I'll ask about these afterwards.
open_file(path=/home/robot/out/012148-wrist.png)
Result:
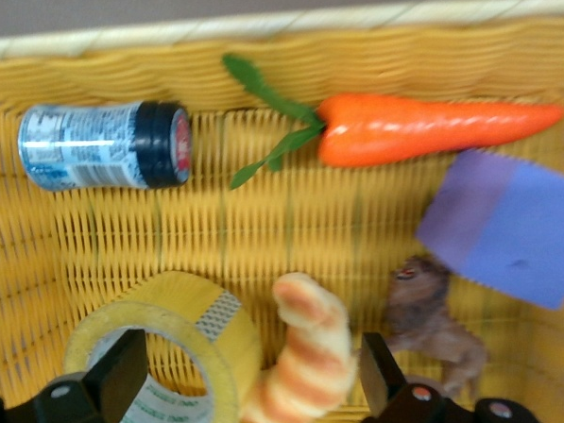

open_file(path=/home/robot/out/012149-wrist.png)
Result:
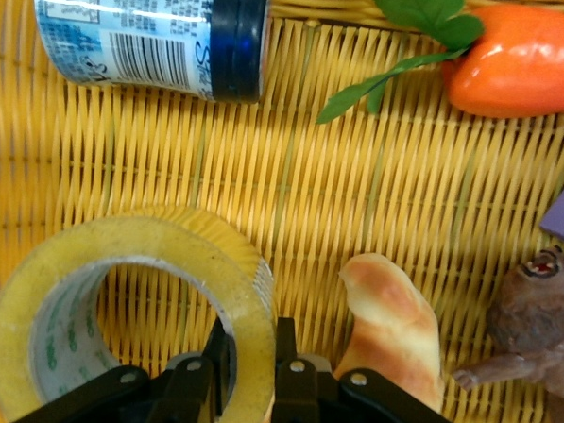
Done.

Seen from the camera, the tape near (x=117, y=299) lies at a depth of 0.197 m.
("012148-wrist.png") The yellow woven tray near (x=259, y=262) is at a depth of 0.248 m.
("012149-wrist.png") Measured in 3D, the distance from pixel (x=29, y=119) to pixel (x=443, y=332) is 0.230 m.
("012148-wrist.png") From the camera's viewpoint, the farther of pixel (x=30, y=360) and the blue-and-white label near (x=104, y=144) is pixel (x=30, y=360).
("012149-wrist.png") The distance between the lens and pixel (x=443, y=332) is 0.191 m.
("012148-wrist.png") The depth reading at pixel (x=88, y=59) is 0.168 m.
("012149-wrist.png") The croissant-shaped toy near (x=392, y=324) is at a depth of 0.163 m.
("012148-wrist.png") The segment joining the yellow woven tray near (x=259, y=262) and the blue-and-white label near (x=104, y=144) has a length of 0.120 m.
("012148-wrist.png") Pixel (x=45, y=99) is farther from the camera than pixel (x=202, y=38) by 0.042 m.
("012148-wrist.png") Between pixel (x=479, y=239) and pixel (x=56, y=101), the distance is 0.237 m.
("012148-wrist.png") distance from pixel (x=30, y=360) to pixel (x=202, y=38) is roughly 0.238 m
